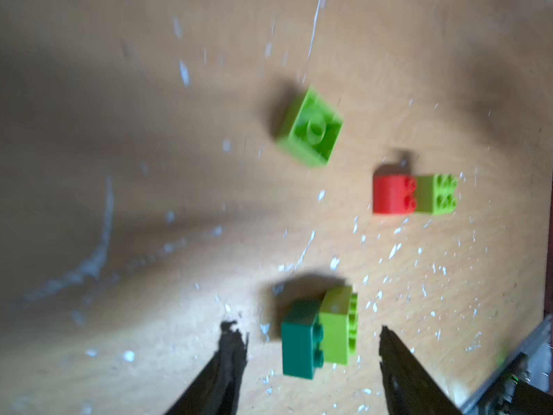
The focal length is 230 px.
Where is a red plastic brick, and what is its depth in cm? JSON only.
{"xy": [393, 187], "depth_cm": 19.8}
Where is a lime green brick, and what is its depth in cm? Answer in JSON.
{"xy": [338, 314], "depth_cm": 15.0}
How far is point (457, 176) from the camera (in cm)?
29.2
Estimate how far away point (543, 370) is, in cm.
56.9
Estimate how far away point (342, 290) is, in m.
0.18
